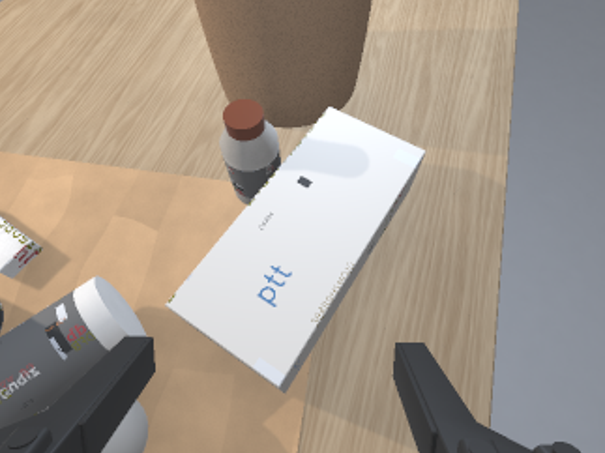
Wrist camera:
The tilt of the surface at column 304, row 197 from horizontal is 0 degrees.
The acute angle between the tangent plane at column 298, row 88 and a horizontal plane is 87 degrees.
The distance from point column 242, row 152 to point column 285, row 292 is 11.2 cm.
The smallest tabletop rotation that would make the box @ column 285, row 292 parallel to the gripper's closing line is 58 degrees.
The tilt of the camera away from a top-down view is 27 degrees.
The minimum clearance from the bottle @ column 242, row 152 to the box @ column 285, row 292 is 0.9 cm.
